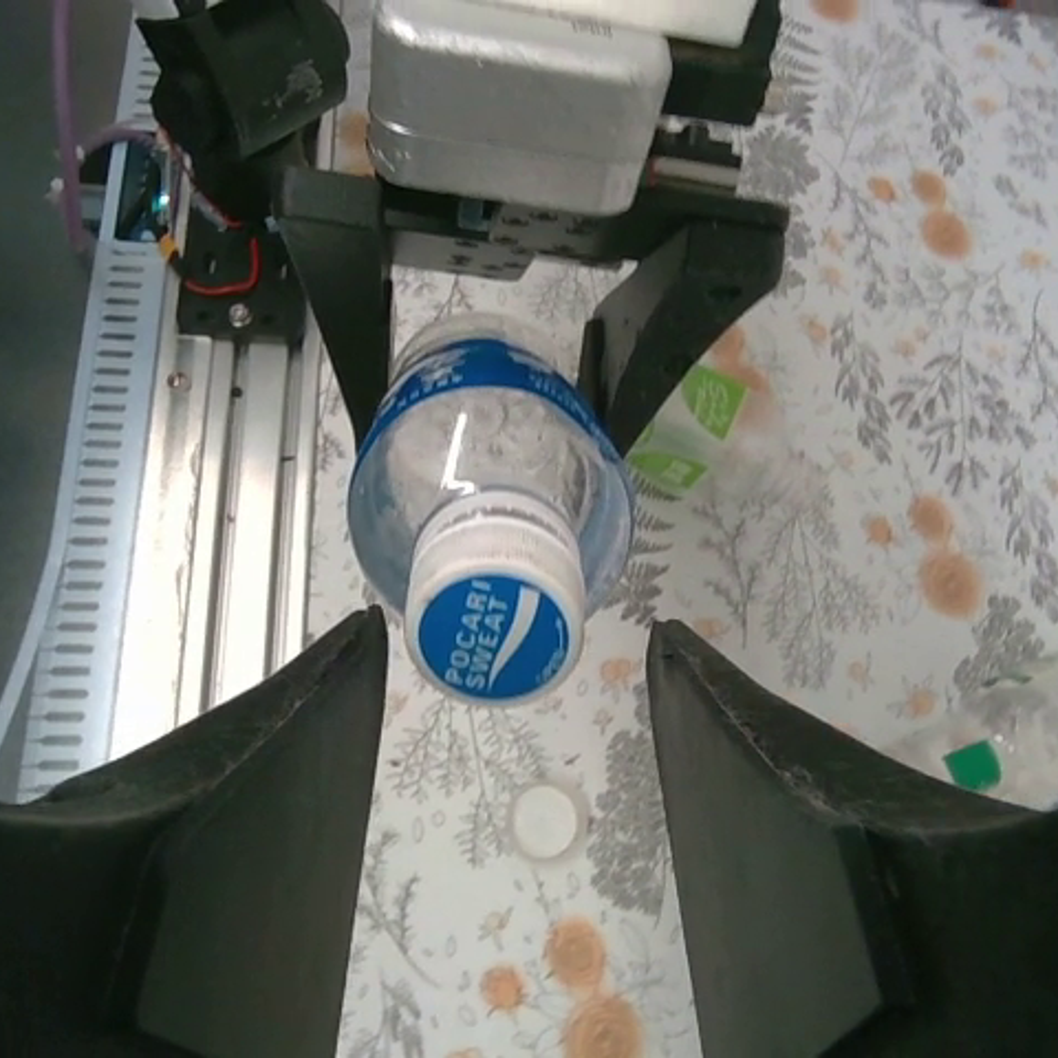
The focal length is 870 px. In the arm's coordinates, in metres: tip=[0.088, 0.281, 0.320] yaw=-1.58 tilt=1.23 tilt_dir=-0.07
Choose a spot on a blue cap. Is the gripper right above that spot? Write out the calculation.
Blue cap: at (494, 629)
Where the gripper would land: (516, 636)
Error right in the image ≈ -0.005 m
Error up in the image ≈ -0.001 m
Image right, in the arm's axes = (cos(yaw), sin(yaw)) = (cos(-1.58), sin(-1.58)) = (-0.009, -1.000)
Image up, in the arm's axes = (-sin(yaw), cos(yaw)) = (1.000, -0.009)
Move = error right × image right + error up × image up = -0.005 × (-0.009, -1.000) + (-0.001) × (1.000, -0.009) = (-0.001, 0.005) m
Goal = tip + move = (0.088, 0.281) + (-0.001, 0.005) = (0.087, 0.286) m
Length of the move = √((-0.001)² + 0.005²) = 0.005 m
Lined up (within 0.02 m)? 0.005 < 0.02, so yes
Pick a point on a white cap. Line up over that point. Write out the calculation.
White cap: at (545, 823)
Where the gripper would land: (516, 636)
Error right in the image ≈ 0.068 m
Error up in the image ≈ -0.023 m
Image right, in the arm's axes = (cos(yaw), sin(yaw)) = (cos(-1.58), sin(-1.58)) = (-0.009, -1.000)
Image up, in the arm's axes = (-sin(yaw), cos(yaw)) = (1.000, -0.009)
Move = error right × image right + error up × image up = 0.068 × (-0.009, -1.000) + (-0.023) × (1.000, -0.009) = (-0.024, -0.068) m
Goal = tip + move = (0.088, 0.281) + (-0.024, -0.068) = (0.064, 0.213) m
Length of the move = √((-0.024)² + (-0.068)²) = 0.072 m
Lined up before the move (within 0.02 m)? 0.072 ≥ 0.02, so no
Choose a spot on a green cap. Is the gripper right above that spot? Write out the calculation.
Green cap: at (968, 763)
Where the gripper would land: (516, 636)
Error right in the image ≈ 0.283 m
Error up in the image ≈ 0.007 m, ignoring height (the point only appears below the landing spot because of the viewpoint)
Image right, in the arm's axes = (cos(yaw), sin(yaw)) = (cos(-1.58), sin(-1.58)) = (-0.009, -1.000)
Image up, in the arm's axes = (-sin(yaw), cos(yaw)) = (1.000, -0.009)
Move = error right × image right + error up × image up = 0.283 × (-0.009, -1.000) + 0.007 × (1.000, -0.009) = (0.004, -0.283) m
Goal = tip + move = (0.088, 0.281) + (0.004, -0.283) = (0.092, -0.002) m
Length of the move = √(0.004² + (-0.283)²) = 0.283 m
Lined up (within 0.02 m)? 0.283 ≥ 0.02, so no
